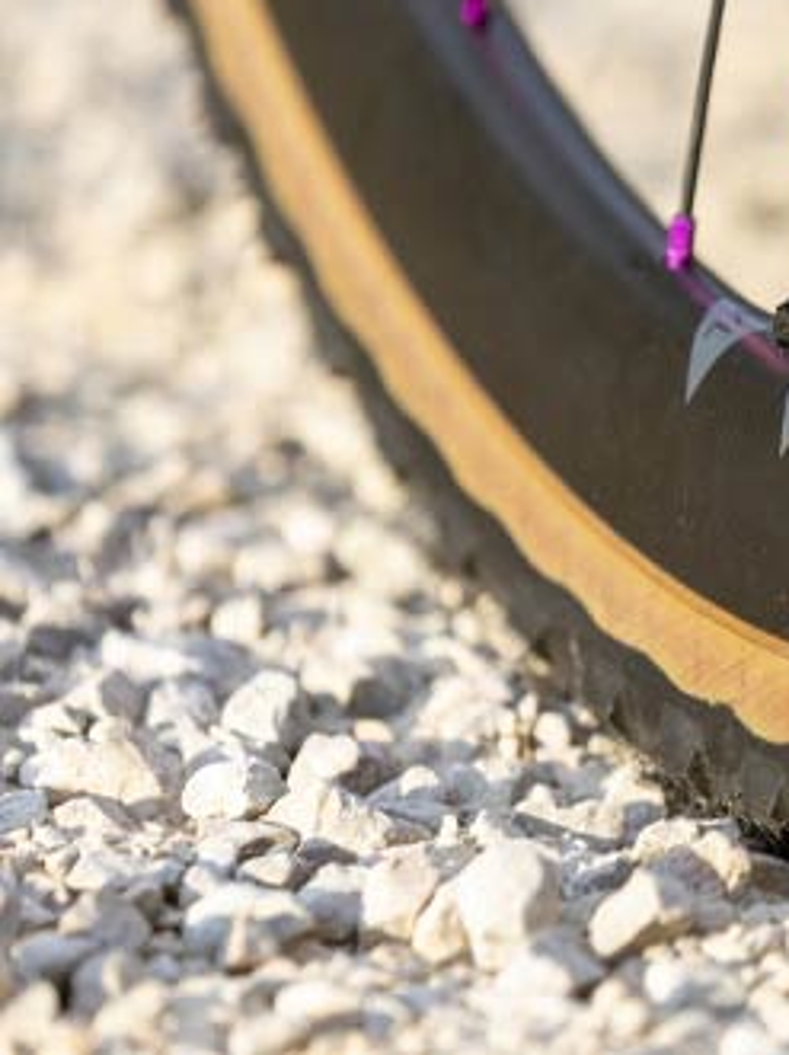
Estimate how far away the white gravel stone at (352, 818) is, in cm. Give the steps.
Endpoints: (265, 815), (419, 838)
Real size ≈ 2.0 cm
Apparent size = √((419 - 265)² + (838 - 815)²) = 156 px
Focal length ≈ 7370 px
Depth = focal length · real size / apparent size = 7370 · 2.0 / 156 = 94.5 cm
